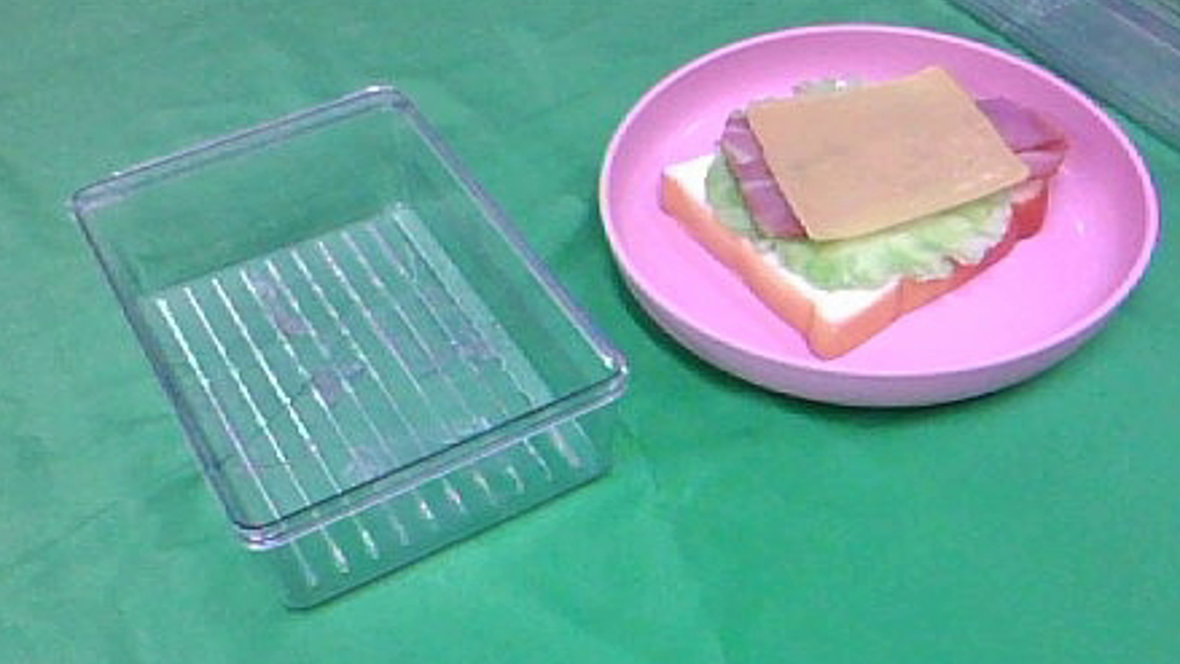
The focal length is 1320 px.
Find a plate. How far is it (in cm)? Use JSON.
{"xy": [1025, 315], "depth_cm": 49.9}
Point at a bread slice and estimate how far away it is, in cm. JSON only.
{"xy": [834, 318], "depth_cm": 48.0}
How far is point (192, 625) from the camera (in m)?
0.428
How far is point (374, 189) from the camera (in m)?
0.548
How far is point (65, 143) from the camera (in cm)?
58.9
